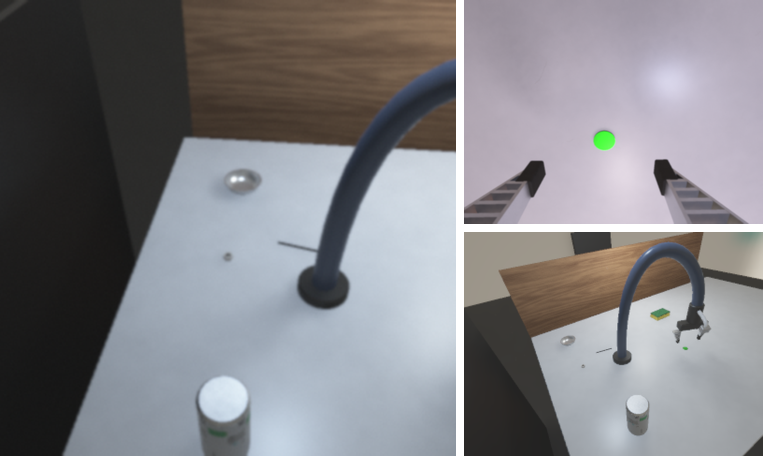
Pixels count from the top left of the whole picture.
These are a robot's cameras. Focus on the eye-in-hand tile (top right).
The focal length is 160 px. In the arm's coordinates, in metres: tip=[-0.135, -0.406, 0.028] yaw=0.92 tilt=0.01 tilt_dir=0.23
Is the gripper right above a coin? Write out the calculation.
Coin: at (604, 140)
Going straight down, the gripper lands at: (602, 139)
Gap right in the picture ~ 0.003 m
Gap up in the picture ~ -0.001 m
Picture right, in the arm's axes = (cos(yaw), sin(yaw)) = (cos(0.92), sin(0.92)) = (0.606, 0.796)
Picture up, in the arm's axes = (-sin(yaw), cos(yaw)) = (-0.796, 0.606)
Move = gap right * picture right + gap up * picture up = 0.003 * (0.606, 0.796) + (-0.001) * (-0.796, 0.606) = (0.003, 0.002) m
Goal = tip + move = (-0.135, -0.406) + (0.003, 0.002) = (-0.132, -0.404) m
Length of the move = sqrt(0.003**2 + 0.002**2) = 0.004 m
Lined up (within 0.02 m)? 0.004 < 0.02, so yes
